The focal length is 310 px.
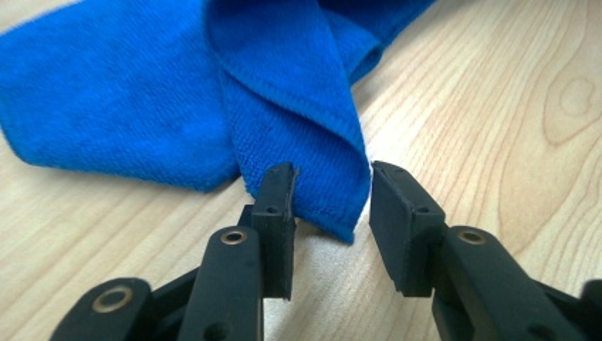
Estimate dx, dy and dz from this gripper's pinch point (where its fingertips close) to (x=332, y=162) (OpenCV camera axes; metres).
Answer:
(0.001, -0.010, -0.009)

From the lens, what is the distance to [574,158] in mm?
124

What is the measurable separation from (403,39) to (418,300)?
131 mm

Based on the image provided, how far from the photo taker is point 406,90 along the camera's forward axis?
0.147 m

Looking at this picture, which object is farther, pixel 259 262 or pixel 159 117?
pixel 159 117

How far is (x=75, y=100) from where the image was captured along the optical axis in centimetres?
14.2

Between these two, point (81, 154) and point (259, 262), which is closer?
point (259, 262)

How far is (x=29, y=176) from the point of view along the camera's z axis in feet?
0.458

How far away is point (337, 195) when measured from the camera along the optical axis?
10.0cm

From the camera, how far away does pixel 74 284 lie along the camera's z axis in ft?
0.376

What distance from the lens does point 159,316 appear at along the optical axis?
60mm

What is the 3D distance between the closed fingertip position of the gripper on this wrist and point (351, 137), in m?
0.024

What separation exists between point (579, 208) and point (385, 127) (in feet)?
0.256

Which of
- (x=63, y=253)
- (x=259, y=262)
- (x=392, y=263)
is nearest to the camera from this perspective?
(x=259, y=262)

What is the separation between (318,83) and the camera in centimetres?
11.0

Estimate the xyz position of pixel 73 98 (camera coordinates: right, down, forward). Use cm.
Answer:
(-10.7, -3.4, 14.3)

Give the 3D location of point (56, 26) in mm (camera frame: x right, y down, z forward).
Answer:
(-127, -75, 159)

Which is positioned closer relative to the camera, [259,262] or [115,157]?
[259,262]

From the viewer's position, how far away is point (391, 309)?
10.3 cm

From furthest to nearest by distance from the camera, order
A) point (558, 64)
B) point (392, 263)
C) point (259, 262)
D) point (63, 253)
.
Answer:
1. point (558, 64)
2. point (63, 253)
3. point (392, 263)
4. point (259, 262)

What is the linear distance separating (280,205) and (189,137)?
7.3 centimetres

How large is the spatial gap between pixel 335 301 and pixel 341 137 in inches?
2.23

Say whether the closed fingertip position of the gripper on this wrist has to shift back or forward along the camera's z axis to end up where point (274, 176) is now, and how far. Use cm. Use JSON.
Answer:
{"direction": "back", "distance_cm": 2.4}

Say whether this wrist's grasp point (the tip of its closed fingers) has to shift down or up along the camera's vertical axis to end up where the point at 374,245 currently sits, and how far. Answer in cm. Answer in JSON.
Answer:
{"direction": "down", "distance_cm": 2.0}

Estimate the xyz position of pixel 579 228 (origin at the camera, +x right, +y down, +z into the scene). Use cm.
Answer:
(10.1, 2.1, 11.1)

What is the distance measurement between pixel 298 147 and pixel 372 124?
0.155 ft

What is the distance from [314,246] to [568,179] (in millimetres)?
103
